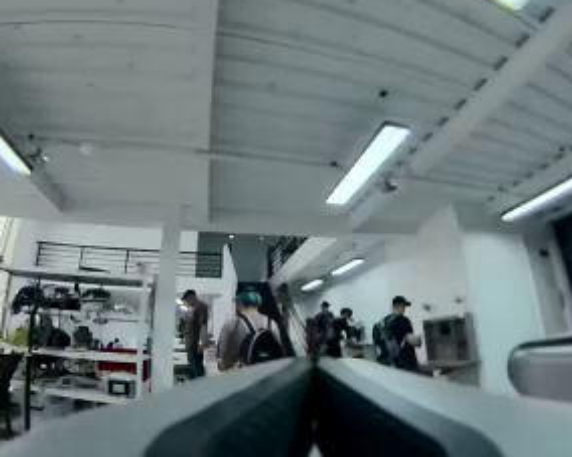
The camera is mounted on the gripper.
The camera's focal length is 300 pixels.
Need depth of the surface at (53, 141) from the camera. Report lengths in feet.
~7.6 feet

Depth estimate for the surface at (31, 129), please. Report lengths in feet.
~7.0 feet

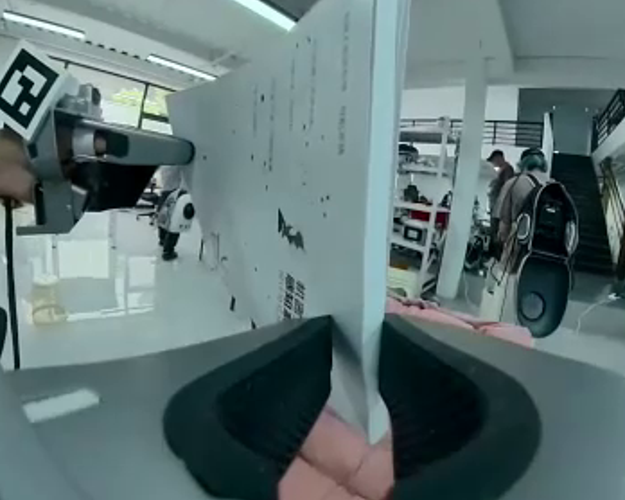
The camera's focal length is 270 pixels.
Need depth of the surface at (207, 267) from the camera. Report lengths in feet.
~9.8 feet

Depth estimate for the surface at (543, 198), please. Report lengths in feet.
~3.7 feet

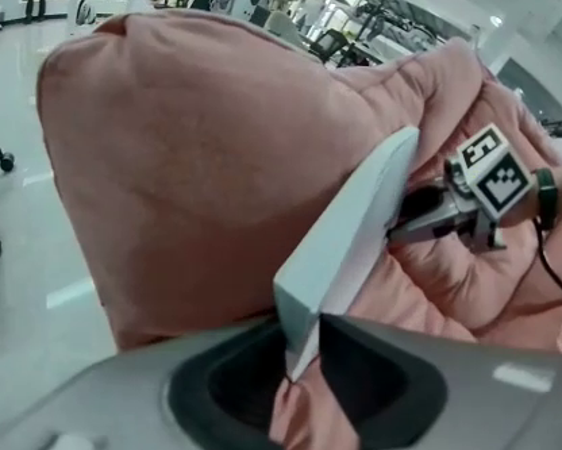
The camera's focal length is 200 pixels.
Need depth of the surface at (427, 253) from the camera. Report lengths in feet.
~1.1 feet

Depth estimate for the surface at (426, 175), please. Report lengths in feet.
~1.1 feet

